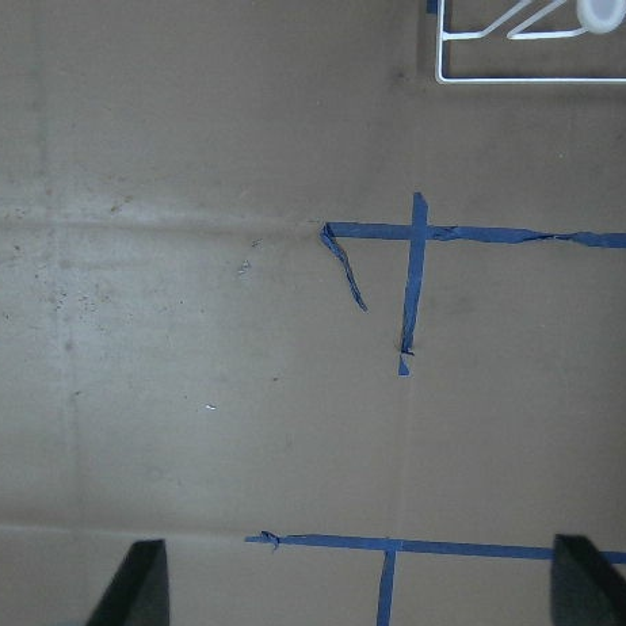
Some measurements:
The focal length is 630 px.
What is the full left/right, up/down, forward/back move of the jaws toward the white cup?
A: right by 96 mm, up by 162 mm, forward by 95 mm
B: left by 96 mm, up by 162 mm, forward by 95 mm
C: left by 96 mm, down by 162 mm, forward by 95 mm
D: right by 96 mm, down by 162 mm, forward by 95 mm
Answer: A
